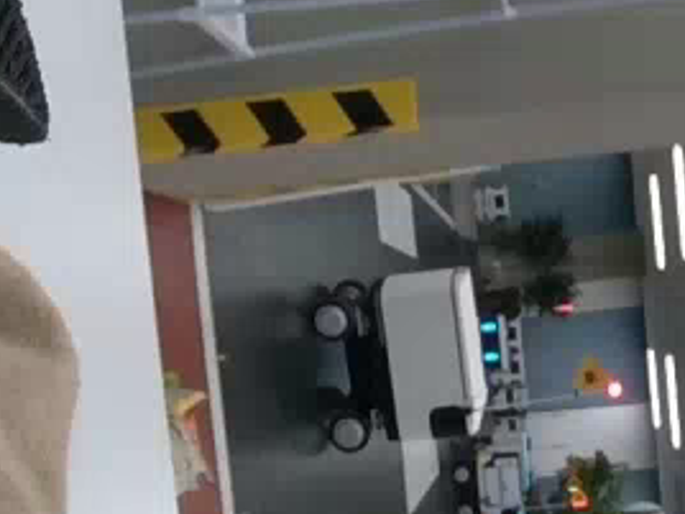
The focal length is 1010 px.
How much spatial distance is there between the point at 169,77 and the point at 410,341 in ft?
8.077

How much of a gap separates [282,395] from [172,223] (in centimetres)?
115.4

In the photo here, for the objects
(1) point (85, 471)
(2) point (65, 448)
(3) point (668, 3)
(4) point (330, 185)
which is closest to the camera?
(2) point (65, 448)

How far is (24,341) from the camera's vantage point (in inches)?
13.33

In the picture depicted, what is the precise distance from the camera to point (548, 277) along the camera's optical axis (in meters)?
9.468

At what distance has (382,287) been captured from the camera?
4.539 metres

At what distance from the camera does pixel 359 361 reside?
4.626 m

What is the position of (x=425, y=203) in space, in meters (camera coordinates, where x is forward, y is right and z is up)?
(9.573, 0.797, 0.489)

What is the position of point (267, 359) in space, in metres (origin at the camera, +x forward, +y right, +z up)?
(3.782, -0.276, -0.388)

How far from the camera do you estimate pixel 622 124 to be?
7.946 ft

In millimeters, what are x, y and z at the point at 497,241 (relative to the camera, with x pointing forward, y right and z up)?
(9609, 1487, 136)

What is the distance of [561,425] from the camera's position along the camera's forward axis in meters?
9.277

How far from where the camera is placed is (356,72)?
2.187 metres

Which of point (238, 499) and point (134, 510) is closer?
point (134, 510)

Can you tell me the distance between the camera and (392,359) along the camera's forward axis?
14.737ft

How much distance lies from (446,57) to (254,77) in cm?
41.0

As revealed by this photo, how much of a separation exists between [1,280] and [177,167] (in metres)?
2.188

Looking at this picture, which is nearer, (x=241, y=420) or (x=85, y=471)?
(x=85, y=471)

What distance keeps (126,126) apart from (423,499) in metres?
7.022

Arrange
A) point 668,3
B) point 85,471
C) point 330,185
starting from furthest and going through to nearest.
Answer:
1. point 330,185
2. point 668,3
3. point 85,471

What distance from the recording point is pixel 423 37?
7.070 ft

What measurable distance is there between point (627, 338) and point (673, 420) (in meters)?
0.895

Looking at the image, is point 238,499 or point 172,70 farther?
point 238,499
